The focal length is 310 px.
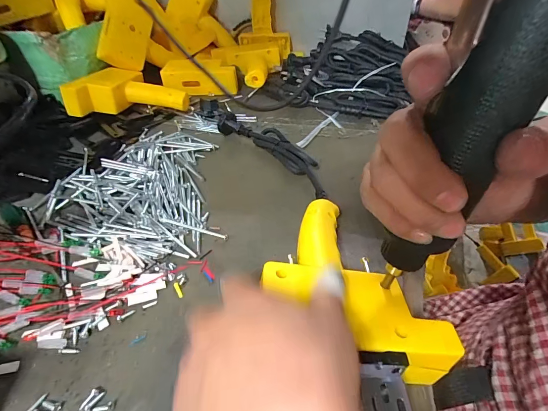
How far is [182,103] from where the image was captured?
492 millimetres

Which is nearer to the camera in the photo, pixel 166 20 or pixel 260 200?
pixel 260 200

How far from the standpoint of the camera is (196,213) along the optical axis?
337 millimetres

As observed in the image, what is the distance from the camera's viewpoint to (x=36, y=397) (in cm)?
22.2

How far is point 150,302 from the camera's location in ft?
0.876

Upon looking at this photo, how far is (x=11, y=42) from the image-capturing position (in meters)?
0.473

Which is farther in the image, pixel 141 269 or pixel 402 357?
pixel 141 269

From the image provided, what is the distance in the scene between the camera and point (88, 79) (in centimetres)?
47.5

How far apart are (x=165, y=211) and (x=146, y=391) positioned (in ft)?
0.558

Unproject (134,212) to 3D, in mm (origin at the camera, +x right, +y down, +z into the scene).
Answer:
(-147, 7, 335)

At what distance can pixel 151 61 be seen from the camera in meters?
0.576

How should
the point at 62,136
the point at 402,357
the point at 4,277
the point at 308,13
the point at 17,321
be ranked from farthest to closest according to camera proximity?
the point at 308,13, the point at 62,136, the point at 4,277, the point at 17,321, the point at 402,357

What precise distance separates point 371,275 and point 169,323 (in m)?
0.164

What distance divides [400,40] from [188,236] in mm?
529

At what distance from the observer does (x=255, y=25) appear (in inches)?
23.02

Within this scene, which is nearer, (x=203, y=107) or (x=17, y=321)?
(x=17, y=321)

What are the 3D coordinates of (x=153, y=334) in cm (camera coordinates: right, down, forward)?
(-9.4, 10.1, 24.7)

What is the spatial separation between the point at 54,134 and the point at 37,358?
334mm

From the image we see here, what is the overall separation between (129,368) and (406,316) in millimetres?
199

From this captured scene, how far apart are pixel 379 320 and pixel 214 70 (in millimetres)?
497

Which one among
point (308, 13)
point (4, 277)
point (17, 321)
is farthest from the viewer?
point (308, 13)

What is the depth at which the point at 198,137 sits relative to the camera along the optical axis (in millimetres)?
450

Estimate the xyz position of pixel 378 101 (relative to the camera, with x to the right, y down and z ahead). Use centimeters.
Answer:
(16.7, -16.5, 48.1)
